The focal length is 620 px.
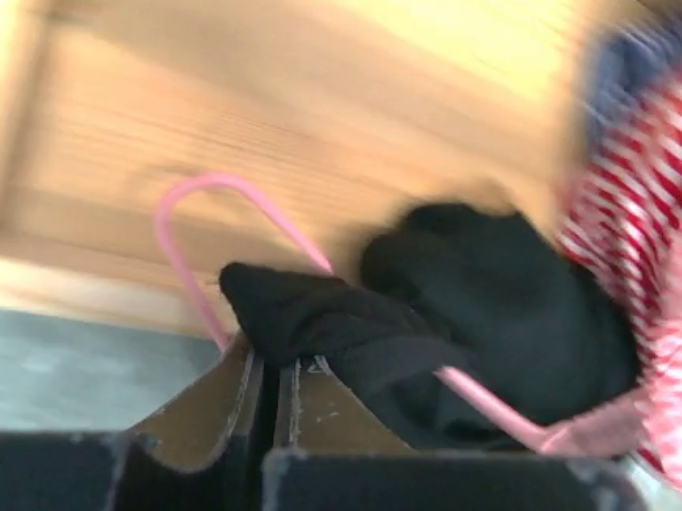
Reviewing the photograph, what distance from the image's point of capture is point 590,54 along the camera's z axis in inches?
13.82

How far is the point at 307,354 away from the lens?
0.112 metres

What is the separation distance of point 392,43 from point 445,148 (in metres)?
0.060

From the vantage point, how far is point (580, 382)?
318 millimetres

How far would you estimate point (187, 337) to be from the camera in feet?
0.895

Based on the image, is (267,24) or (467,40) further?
(467,40)

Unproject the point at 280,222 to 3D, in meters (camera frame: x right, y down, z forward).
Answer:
(-0.028, -0.015, 0.278)

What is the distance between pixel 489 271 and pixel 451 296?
0.102 ft

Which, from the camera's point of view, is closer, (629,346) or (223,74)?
(223,74)

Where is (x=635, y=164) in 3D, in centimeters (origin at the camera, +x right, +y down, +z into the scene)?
(14.1, -4.4, 30.2)

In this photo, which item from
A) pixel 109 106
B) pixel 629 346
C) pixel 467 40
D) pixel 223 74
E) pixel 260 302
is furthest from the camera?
pixel 629 346

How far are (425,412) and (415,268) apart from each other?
0.065 metres

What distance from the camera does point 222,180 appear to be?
257 mm

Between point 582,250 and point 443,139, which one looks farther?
point 582,250

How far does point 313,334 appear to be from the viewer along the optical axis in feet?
0.393

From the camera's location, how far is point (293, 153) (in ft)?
0.899

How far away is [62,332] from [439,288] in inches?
6.46

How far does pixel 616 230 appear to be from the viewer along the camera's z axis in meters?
0.324

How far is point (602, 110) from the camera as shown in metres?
0.359

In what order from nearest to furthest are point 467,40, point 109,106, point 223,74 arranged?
point 109,106, point 223,74, point 467,40

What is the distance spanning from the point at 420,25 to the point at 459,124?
0.054m

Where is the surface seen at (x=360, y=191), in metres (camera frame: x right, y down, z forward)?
(0.009, -0.031, 0.296)

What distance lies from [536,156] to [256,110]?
0.557 feet
